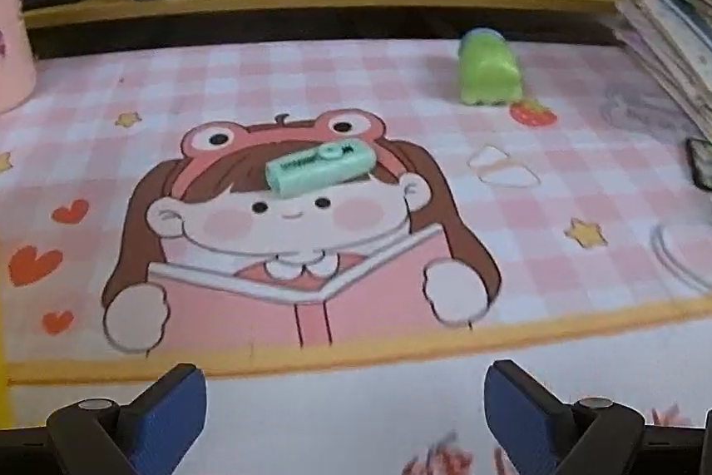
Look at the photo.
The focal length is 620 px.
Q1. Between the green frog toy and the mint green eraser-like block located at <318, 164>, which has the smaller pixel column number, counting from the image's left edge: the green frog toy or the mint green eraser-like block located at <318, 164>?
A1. the mint green eraser-like block

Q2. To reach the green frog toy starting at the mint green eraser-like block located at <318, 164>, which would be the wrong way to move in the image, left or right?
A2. left

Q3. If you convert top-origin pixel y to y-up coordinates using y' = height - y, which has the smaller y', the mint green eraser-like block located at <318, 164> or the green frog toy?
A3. the mint green eraser-like block

